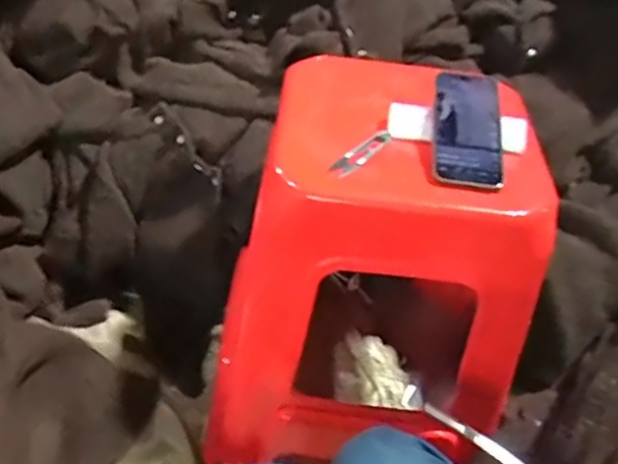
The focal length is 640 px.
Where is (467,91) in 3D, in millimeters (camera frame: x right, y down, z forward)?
(181, -160, 729)

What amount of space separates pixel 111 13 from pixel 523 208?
0.789 metres

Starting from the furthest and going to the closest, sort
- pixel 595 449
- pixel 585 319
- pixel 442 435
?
pixel 585 319 > pixel 442 435 > pixel 595 449

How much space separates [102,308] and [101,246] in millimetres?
120

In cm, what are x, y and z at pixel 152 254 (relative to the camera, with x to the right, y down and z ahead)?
(-25.9, 3.7, 106.0)

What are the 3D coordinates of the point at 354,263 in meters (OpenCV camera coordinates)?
(0.048, 0.034, 0.679)

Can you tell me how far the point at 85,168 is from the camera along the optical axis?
109.8 centimetres

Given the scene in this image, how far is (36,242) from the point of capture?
106.1 centimetres

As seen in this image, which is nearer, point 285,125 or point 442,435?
point 285,125

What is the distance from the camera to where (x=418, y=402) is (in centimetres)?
102.0

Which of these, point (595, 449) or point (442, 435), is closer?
point (595, 449)

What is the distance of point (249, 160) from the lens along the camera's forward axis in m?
1.052

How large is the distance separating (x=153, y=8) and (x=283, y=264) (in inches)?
23.15

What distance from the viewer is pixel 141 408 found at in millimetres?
872

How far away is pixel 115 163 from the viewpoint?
1015 mm

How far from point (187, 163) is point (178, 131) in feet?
0.173

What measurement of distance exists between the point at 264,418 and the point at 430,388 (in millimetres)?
350

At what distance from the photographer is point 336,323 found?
117.1 cm

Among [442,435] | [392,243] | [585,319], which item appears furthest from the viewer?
[585,319]

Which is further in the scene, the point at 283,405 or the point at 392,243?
the point at 283,405

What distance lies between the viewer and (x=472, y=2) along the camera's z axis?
1188 millimetres

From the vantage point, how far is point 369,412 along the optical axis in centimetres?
82.3

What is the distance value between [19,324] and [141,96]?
44.5 cm
